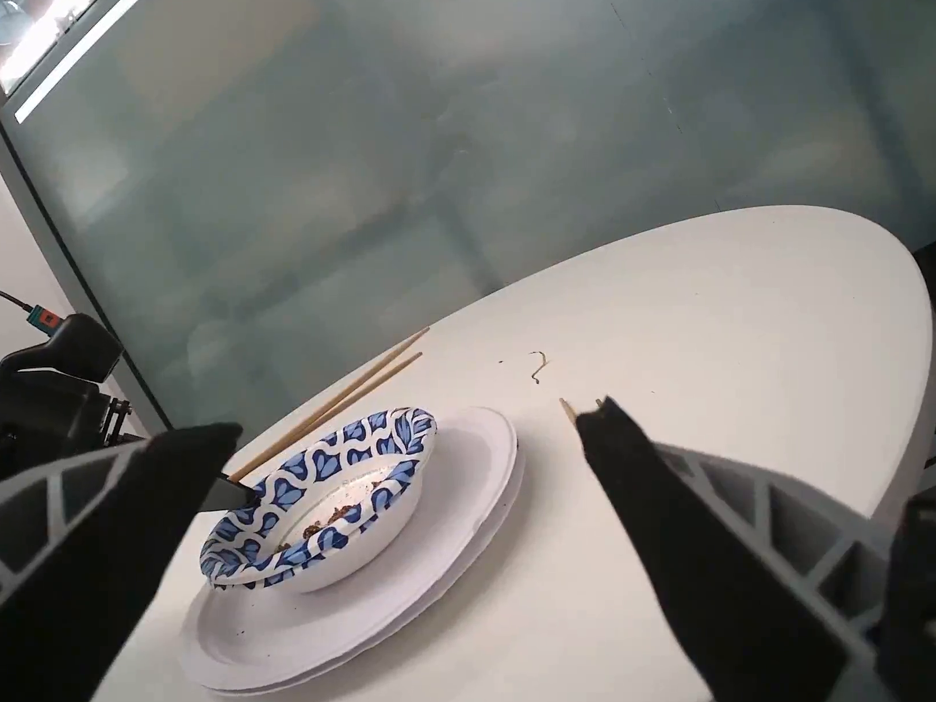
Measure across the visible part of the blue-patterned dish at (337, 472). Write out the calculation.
Physical size ≈ 15.5 cm
Edges: (211, 582), (434, 443)
Size in pixels = √((434 - 211)² + (582 - 443)²) = 263 px
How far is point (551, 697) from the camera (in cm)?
19.0
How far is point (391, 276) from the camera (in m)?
1.161
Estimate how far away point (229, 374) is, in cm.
133.8
